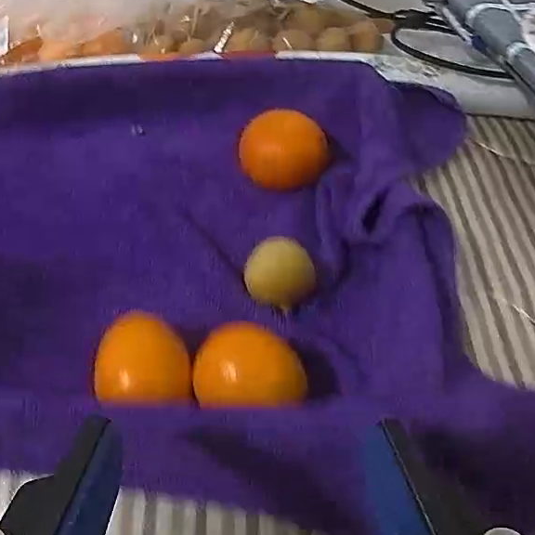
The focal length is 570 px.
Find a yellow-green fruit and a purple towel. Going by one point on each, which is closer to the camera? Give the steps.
Yellow-green fruit: at (280, 270), depth ≈ 20.0 cm
Purple towel: at (48, 203), depth ≈ 26.2 cm
Comparison: 20.0 < 26.2
Answer: yellow-green fruit
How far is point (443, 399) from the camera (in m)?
0.14
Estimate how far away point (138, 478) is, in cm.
16.4
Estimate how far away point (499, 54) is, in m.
0.27
